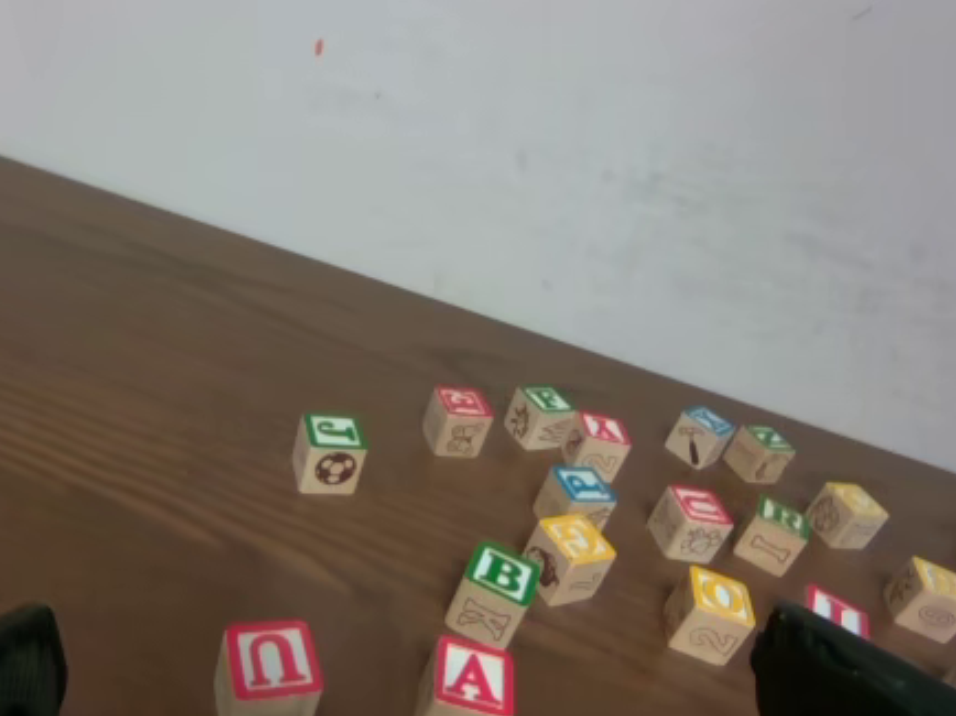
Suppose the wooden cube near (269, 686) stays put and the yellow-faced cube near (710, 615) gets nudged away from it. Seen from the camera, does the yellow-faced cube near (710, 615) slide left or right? Right.
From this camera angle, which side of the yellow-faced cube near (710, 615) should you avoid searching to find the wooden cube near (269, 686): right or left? Right.
